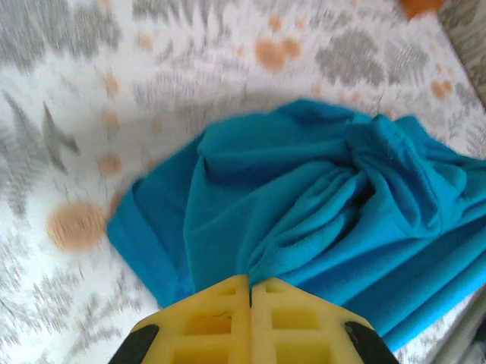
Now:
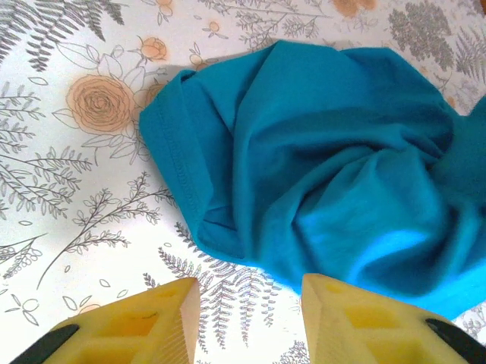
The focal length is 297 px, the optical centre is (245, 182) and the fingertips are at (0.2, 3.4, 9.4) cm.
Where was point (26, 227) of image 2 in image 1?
[39, 346]
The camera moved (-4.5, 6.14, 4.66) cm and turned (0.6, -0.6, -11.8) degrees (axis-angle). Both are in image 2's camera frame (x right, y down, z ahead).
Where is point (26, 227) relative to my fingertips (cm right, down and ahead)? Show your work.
In image 1: (39, 346)
Lens distortion: small
Without the rotation = (39, 346) rotated by (-0.6, 0.6, 11.8) degrees = (13, 303)
Shift in y = 303 - 227 = 76 px
Pixels from centre = 303 - 182 = 121 px
Depth = (focal length * move down - pixels from centre * move ahead) / shift = (297 * 6.14 - 121 * 4.66) / 76 = (1823.58 - 563.86) / 76 = 1259.72 / 76 = 16.6 cm
Right of the camera: about -12.4 cm
Down from the camera: about 2.5 cm
Offset = (right, down, depth) - fingertips = (-12.4, 2.5, 16.6) - (0.2, 3.4, 9.4) = (-12.6, -0.9, 7.2) cm
Would the fingertips close on that exact spot? no
